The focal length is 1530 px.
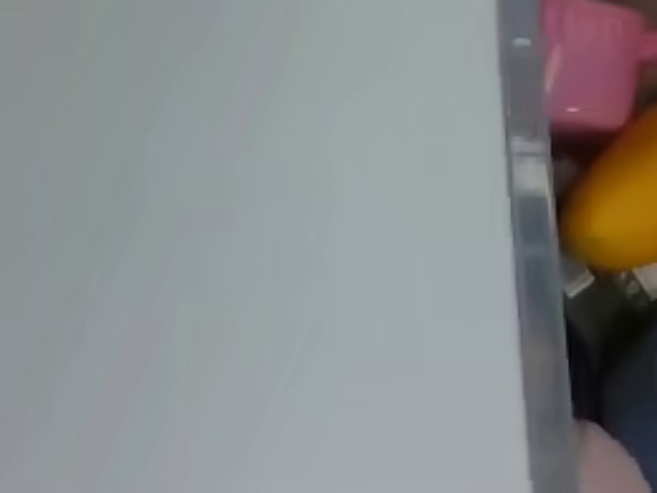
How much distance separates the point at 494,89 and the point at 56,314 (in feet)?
0.527

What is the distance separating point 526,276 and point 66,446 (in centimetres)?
15.7

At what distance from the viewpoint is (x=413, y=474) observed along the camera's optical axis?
19.44 inches

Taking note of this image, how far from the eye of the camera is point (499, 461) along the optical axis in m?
0.501

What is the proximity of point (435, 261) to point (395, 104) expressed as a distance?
5.3 cm

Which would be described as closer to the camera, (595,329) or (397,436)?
(397,436)

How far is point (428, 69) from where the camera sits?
50.6 centimetres

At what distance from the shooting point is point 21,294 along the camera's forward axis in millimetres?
470

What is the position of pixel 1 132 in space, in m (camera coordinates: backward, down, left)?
(-0.472, -0.035, 0.100)

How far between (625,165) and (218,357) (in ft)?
0.880

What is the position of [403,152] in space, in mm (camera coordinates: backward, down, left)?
(-502, -31, -24)

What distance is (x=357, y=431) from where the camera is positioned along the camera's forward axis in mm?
491

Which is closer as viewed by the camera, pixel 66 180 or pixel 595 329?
pixel 66 180

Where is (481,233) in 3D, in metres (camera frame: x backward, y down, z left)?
(-0.506, -0.004, -0.050)

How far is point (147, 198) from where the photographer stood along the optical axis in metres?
0.481

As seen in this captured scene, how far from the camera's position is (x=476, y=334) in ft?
1.649

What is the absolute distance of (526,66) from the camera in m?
0.513

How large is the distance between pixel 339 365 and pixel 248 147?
75 mm

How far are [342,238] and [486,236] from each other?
0.049 meters

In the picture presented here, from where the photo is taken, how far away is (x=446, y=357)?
500mm
